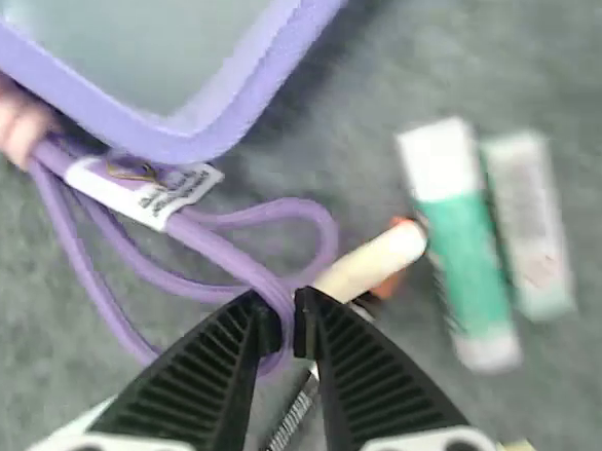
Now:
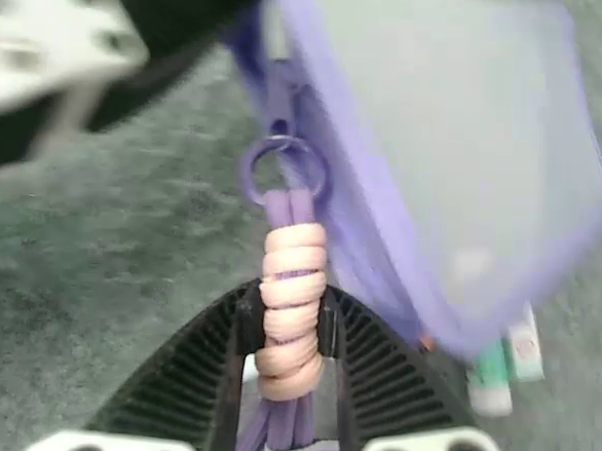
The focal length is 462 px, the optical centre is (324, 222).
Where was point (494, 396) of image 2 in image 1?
[488, 347]
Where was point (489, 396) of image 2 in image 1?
[480, 348]
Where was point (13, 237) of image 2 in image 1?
out of view
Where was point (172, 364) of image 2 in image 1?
on the gripper
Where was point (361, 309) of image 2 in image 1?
on the gripper
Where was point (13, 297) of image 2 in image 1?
out of view
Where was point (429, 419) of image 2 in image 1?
on the gripper
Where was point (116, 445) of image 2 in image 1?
on the gripper
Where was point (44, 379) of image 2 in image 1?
out of view
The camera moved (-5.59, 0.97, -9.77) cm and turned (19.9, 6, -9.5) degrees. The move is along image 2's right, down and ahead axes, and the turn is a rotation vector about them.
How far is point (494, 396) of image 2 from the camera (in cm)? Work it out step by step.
In image 1: (488, 347)
Lens distortion: small
Corrected for the turn = (488, 347) rotated by (-19.9, -6, 9.5) degrees = (419, 565)
Parallax in y = 565 - 396 = 169 px
Pixels from centre = 565 - 222 = 343 px
Depth = (focal length * move down - pixels from centre * move ahead) / parallax = (462 * 0.97 - 343 * (-9.77)) / 169 = (448.14 - (-3351.11)) / 169 = 3799.25 / 169 = 22.5 cm
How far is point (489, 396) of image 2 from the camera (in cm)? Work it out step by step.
In image 1: (480, 348)
Lens distortion: small
Corrected for the turn = (480, 348) rotated by (-19.9, -6, 9.5) degrees = (410, 565)
Parallax in y = 565 - 396 = 169 px
Pixels from centre = 565 - 222 = 343 px
Depth = (focal length * move down - pixels from centre * move ahead) / parallax = (462 * 0.97 - 343 * (-9.77)) / 169 = (448.14 - (-3351.11)) / 169 = 3799.25 / 169 = 22.5 cm
